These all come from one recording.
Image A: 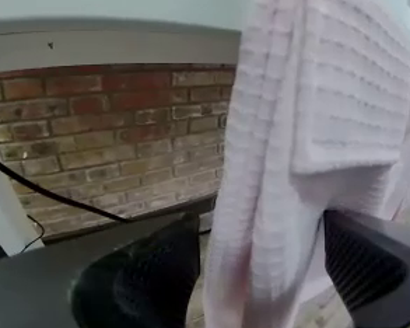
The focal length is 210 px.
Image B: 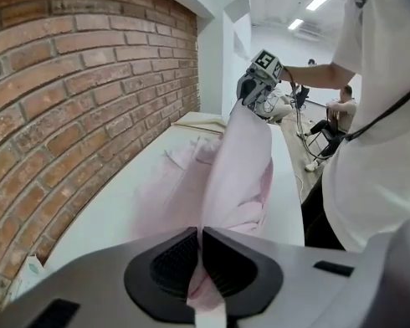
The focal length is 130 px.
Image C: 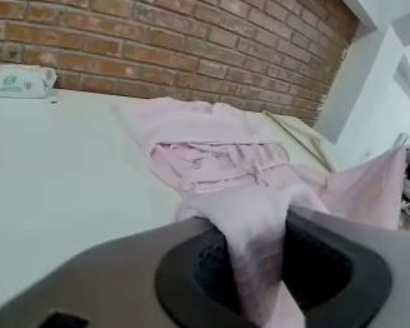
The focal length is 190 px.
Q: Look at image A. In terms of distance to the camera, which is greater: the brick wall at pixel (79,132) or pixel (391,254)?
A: the brick wall at pixel (79,132)
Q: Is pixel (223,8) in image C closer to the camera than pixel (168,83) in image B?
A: yes
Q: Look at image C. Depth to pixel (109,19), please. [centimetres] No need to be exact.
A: around 43 centimetres
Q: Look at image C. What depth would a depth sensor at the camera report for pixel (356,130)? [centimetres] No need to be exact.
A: around 94 centimetres
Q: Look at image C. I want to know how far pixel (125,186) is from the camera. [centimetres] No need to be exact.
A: around 32 centimetres
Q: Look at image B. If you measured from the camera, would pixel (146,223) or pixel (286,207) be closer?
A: pixel (146,223)
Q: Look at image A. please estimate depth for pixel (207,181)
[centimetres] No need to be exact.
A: around 93 centimetres
